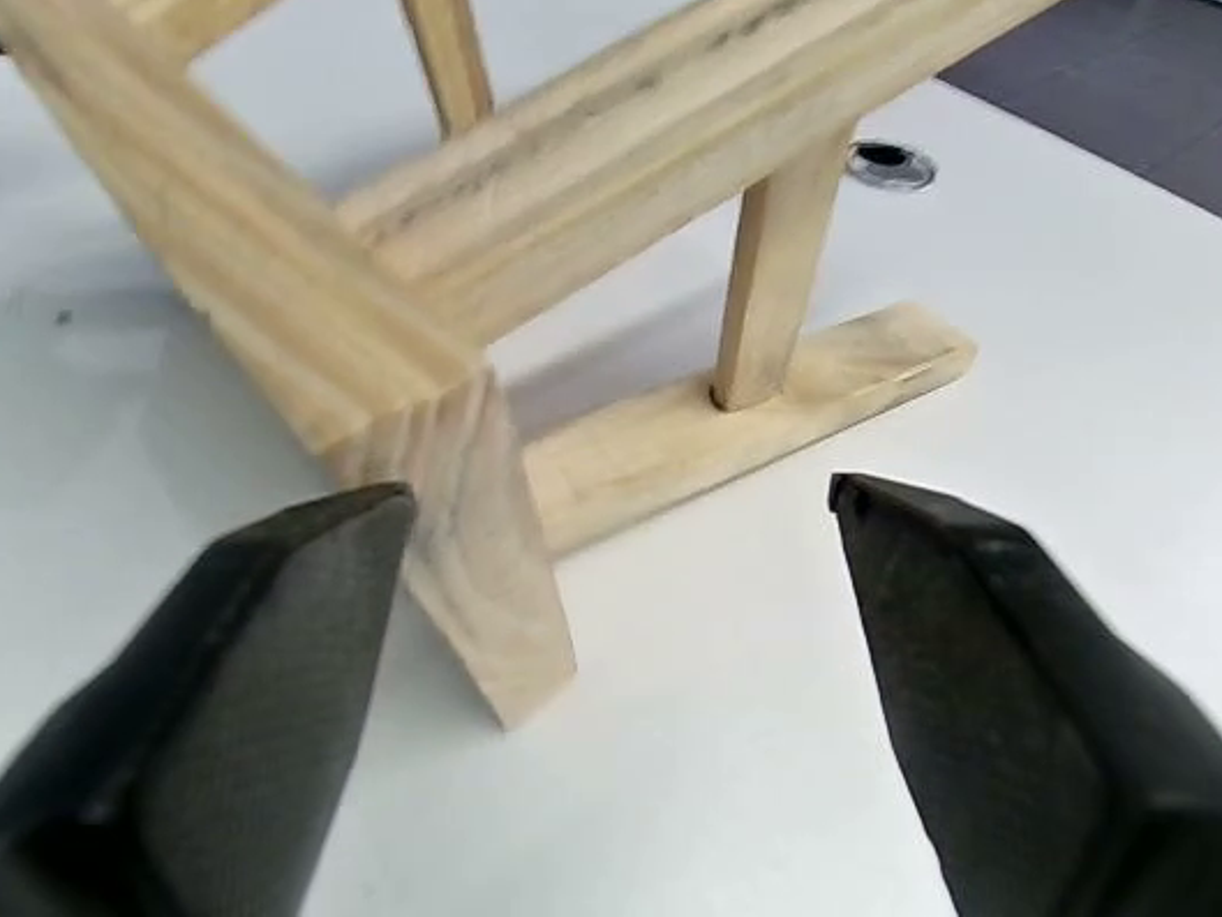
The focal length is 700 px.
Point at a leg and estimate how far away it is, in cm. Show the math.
Position in the image: (456, 38)
Opposite edges: (409, 22), (469, 7)
Apparent size = √((469 - 409)² + (22 - 7)²) = 62 px
True size ≈ 2.5 cm
Distance = focal length × true size / apparent size = 700 × 2.5 / 62 = 28.2 cm
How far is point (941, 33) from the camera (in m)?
0.15
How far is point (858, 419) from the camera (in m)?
0.26
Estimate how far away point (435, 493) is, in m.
0.12
